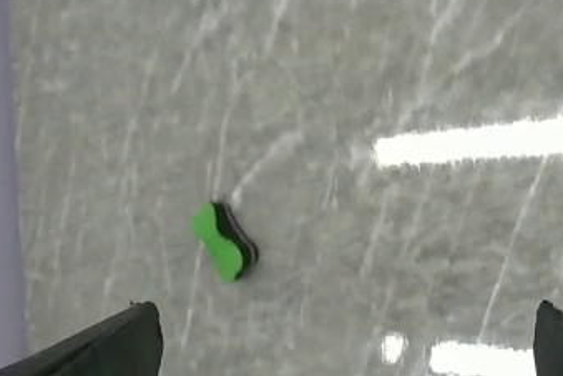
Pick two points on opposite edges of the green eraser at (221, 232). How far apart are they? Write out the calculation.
Real span ~ 7.5 cm
Edges: (204, 203), (245, 274)
Span in the image = sqrt((245 - 204)**2 + (274 - 203)**2) = 82 px
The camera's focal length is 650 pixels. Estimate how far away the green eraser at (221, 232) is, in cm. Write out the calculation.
Depth = focal length * real span / span in the image = 650 * 7.5 / 82 = 59.5 cm
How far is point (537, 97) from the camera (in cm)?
41.6
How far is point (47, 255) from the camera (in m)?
0.78
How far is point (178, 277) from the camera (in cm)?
63.5
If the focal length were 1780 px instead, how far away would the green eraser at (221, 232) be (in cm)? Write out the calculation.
Depth = focal length * real span / span in the image = 1780 * 7.5 / 82 = 162.8 cm
